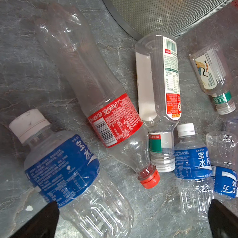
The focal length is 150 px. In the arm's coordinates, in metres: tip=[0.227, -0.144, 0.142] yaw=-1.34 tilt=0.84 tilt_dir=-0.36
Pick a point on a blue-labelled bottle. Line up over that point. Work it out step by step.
Blue-labelled bottle: pixel (63, 166)
Spot straight below the gripper: (93, 189)
Error right in the image ~ -0.031 m
Error up in the image ~ 0.023 m
Image right, in the arm's axes = (cos(yaw), sin(yaw)) = (cos(-1.34), sin(-1.34)) = (0.229, -0.973)
Image up, in the arm's axes = (-sin(yaw), cos(yaw)) = (0.973, 0.229)
Move = error right * image right + error up * image up = -0.031 * (0.229, -0.973) + 0.023 * (0.973, 0.229) = (0.015, 0.035) m
Target = tip + move = (0.227, -0.144) + (0.015, 0.035) = (0.242, -0.109) m
Length of the move = sqrt(0.015**2 + 0.035**2) = 0.038 m
Lined up before moving (within 0.02 m)? 0.038 >= 0.02, so no
